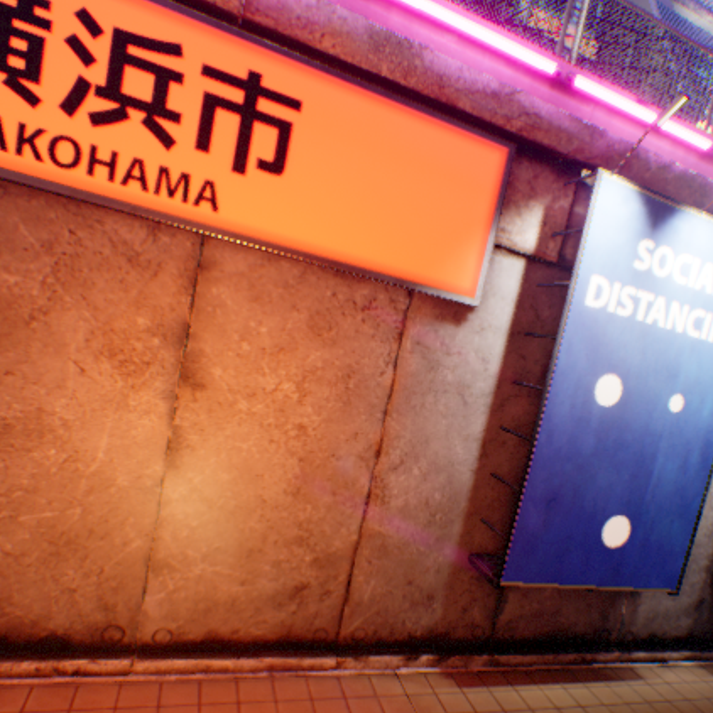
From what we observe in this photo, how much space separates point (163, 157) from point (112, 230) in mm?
739

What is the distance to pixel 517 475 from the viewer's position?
6.16 meters

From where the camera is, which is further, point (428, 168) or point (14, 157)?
point (428, 168)

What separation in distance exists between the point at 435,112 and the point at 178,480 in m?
4.26

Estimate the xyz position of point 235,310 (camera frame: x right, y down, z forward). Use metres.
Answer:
(-1.08, -0.40, 5.26)

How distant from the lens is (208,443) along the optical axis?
5.28 meters

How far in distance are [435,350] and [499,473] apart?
169 centimetres

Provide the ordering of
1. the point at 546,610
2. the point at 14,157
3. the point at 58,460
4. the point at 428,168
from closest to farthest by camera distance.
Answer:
1. the point at 14,157
2. the point at 58,460
3. the point at 428,168
4. the point at 546,610

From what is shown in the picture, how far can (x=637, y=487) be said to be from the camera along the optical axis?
580cm

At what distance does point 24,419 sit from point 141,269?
1608 mm

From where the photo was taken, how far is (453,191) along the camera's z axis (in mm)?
5523

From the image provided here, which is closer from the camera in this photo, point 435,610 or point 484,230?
point 484,230

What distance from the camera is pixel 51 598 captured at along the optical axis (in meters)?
5.05

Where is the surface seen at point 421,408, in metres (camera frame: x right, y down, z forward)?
(0.72, 0.57, 5.78)

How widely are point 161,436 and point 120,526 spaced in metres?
0.92

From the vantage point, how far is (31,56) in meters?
4.64

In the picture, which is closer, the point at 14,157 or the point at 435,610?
the point at 14,157

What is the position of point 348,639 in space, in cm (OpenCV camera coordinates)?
(-8, 318, 578)

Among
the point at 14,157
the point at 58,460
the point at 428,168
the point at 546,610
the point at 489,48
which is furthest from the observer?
the point at 546,610

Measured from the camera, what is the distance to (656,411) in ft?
18.9

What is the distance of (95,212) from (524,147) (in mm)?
4120

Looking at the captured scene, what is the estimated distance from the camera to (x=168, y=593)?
5.29m

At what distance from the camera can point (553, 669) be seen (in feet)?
20.4
